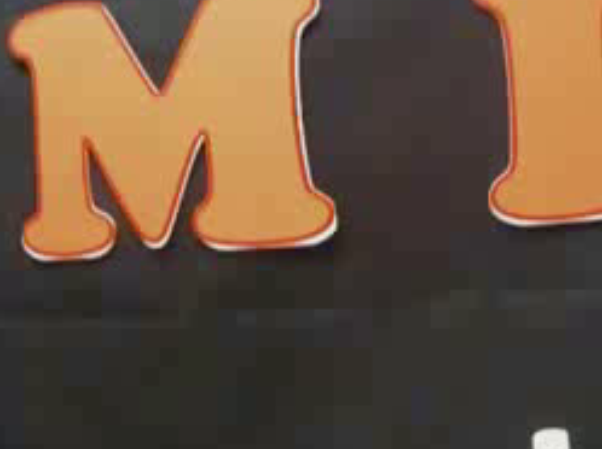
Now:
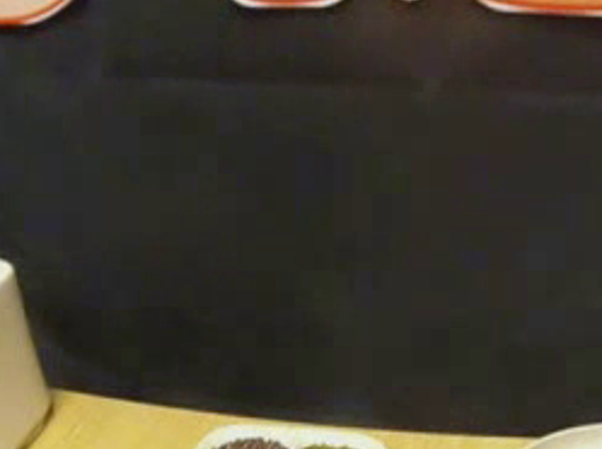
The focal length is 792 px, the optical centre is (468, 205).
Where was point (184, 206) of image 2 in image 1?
[17, 415]
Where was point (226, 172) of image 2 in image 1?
[42, 386]
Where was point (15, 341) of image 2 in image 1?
out of view
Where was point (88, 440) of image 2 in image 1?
out of view
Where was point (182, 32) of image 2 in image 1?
out of view
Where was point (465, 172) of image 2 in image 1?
[217, 374]
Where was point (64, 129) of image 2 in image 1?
out of view
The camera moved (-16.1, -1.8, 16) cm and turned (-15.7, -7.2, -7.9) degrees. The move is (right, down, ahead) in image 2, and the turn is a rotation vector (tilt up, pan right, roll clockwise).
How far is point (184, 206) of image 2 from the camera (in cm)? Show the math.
In image 1: (17, 415)
Lens distortion: too large to triangulate
Depth ≈ 68.0 cm
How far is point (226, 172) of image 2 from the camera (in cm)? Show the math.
In image 1: (42, 386)
Lens distortion: too large to triangulate
Depth ≈ 66.5 cm
